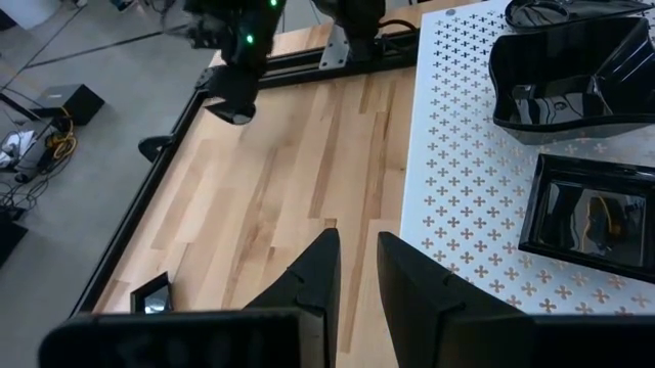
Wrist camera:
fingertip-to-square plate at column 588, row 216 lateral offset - 13.1 cm to the right
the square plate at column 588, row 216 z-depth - 17.9 cm
